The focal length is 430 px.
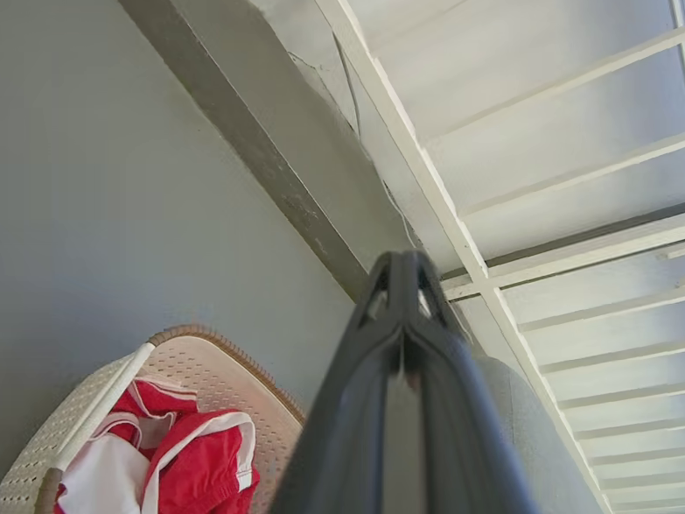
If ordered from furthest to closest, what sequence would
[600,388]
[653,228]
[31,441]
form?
[600,388] > [653,228] > [31,441]

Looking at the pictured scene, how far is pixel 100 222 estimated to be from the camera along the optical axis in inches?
20.57

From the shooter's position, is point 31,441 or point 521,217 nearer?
point 31,441

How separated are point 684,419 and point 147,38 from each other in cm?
157.7

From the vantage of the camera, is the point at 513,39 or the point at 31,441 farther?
the point at 513,39

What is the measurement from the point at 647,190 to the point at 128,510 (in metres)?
1.15

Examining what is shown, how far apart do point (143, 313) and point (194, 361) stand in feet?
0.39

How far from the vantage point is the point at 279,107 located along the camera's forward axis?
30.44 inches

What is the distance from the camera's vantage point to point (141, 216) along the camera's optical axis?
56.9 cm

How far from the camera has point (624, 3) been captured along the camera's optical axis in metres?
0.75

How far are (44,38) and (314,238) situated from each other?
492 millimetres

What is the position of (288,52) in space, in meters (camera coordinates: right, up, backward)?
(-0.112, 0.424, -0.886)

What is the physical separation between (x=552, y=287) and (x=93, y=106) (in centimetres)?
110.9

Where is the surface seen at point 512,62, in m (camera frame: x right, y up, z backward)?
(0.367, 0.422, -0.878)

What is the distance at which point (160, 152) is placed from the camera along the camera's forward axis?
0.62 metres

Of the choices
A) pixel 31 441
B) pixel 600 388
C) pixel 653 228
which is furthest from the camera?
pixel 600 388

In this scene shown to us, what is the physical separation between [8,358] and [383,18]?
2.660ft

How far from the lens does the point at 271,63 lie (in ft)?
2.61

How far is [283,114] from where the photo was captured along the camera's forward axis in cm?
78.2

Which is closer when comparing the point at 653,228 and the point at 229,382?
the point at 229,382

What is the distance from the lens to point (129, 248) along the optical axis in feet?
1.78

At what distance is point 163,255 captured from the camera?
0.58m

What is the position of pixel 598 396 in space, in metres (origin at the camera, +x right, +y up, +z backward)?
(0.740, -0.405, -1.177)
